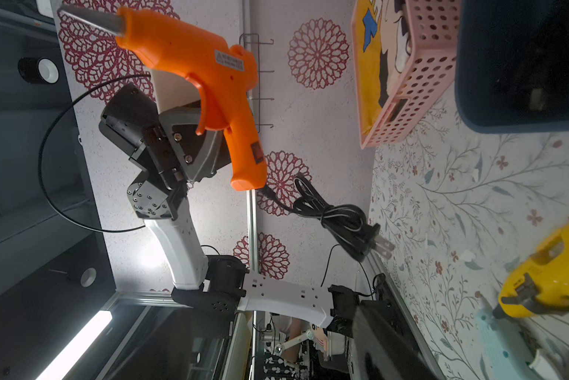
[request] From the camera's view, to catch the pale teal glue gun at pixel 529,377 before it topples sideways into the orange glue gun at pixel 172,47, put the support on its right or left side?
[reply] left
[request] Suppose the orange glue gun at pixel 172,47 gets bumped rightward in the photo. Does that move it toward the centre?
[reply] yes
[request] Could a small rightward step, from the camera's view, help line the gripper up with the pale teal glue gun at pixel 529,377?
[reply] yes
